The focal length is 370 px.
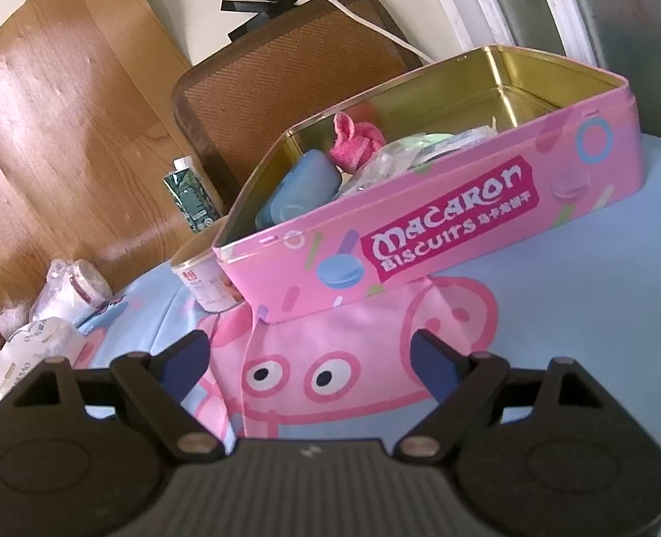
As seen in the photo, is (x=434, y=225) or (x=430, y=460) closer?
(x=430, y=460)

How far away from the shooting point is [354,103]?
1.429 ft

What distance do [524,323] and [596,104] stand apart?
0.123m

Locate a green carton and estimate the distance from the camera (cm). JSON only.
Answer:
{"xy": [191, 195], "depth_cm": 49.1}

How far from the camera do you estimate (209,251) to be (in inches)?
11.13

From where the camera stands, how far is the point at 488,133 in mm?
267

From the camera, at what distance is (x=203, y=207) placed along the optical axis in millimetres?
501

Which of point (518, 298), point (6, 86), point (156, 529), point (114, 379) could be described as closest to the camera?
point (156, 529)

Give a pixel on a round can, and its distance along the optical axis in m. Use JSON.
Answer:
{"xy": [209, 282], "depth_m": 0.292}

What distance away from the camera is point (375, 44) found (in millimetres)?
473

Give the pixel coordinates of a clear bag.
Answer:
(70, 288)

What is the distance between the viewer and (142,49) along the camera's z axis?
0.425 meters

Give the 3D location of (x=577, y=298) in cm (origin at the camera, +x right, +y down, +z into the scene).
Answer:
(11.8, 1.6, 15.1)

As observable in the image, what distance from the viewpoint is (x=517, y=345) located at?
0.152 meters

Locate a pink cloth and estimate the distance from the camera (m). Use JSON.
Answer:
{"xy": [356, 144], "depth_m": 0.356}

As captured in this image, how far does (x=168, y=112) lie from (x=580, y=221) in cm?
53.9

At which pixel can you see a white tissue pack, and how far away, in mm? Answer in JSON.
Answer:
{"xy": [40, 346], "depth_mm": 342}

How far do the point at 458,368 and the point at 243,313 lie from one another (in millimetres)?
220

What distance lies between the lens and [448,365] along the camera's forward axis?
9.7cm

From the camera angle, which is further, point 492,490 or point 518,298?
point 518,298

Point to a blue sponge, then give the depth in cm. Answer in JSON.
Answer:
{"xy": [300, 192], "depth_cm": 31.6}

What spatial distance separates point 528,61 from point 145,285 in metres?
0.550

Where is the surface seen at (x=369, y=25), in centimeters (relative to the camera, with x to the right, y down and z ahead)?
(5.5, -30.7, 40.2)
